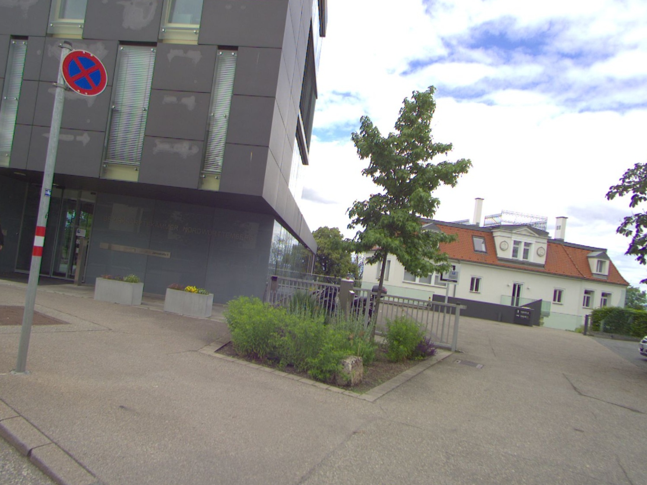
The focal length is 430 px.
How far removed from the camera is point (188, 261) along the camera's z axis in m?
12.7

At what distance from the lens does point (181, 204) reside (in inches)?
503

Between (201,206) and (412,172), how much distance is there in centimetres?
665

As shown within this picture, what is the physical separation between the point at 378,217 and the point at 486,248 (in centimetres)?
3074

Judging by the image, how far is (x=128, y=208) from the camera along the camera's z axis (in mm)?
12781

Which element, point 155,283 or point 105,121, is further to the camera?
point 155,283

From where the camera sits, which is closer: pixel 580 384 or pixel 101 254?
pixel 580 384

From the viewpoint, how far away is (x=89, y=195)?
1336 centimetres

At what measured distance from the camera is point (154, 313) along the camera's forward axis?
29.2ft

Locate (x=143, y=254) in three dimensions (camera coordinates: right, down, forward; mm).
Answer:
(-5508, 357, 12721)

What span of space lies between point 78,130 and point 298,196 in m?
9.46

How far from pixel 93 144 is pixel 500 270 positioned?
34.6 metres

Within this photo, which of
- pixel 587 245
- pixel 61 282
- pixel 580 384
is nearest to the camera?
pixel 580 384

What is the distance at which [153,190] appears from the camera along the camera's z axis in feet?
35.0

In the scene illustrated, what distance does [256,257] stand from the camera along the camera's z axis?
12.7 m

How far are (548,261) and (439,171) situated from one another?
115ft

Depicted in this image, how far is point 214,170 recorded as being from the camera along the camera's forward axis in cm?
959

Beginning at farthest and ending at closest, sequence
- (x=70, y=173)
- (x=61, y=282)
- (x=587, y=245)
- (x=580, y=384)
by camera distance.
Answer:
(x=587, y=245) → (x=61, y=282) → (x=70, y=173) → (x=580, y=384)

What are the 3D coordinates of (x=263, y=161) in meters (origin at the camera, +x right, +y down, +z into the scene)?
(-1.33, -1.70, 9.29)

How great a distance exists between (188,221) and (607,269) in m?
40.4

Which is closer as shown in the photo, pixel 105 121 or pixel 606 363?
pixel 105 121

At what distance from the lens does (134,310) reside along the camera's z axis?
888 cm

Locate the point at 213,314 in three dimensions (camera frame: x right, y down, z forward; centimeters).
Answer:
(-269, 169, 1020)
